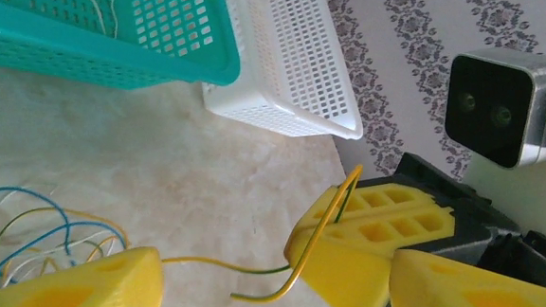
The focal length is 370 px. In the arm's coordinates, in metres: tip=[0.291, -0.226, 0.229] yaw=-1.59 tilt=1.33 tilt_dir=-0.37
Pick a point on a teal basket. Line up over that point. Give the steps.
Teal basket: pixel (38, 26)
Going straight down, the gripper lands: below the image
Gap right in the image ≈ -0.058 m
Gap up in the image ≈ 0.122 m
Image right, in the arm's axes = (cos(yaw), sin(yaw)) = (cos(-1.59), sin(-1.59)) = (-0.019, -1.000)
Image up, in the arm's axes = (-sin(yaw), cos(yaw)) = (1.000, -0.019)
Move = gap right × image right + gap up × image up = -0.058 × (-0.019, -1.000) + 0.122 × (1.000, -0.019) = (0.123, 0.056) m
New position = tip + move = (0.291, -0.226) + (0.123, 0.056) = (0.414, -0.170) m
Length of the move = √(0.123² + 0.056²) = 0.135 m
Lined up already (within 0.02 m)? 0.135 ≥ 0.02, so no
